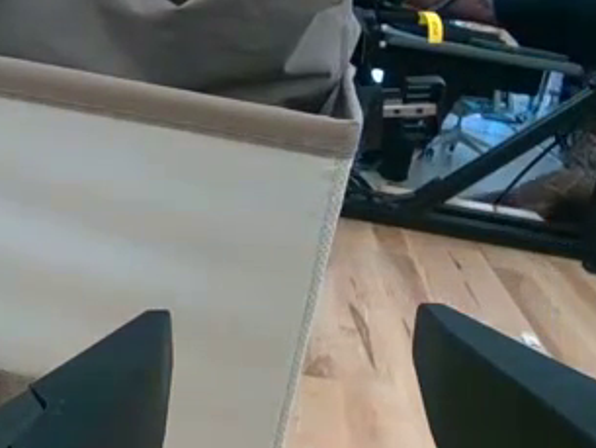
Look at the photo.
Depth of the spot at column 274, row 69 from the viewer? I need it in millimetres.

195 millimetres

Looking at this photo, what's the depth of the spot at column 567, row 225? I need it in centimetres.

79.2 centimetres

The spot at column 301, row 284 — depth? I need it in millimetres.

179 millimetres

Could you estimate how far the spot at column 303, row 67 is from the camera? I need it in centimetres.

19.1 centimetres

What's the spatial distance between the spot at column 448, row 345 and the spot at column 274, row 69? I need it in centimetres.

12.4 centimetres

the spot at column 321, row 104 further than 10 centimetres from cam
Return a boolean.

True

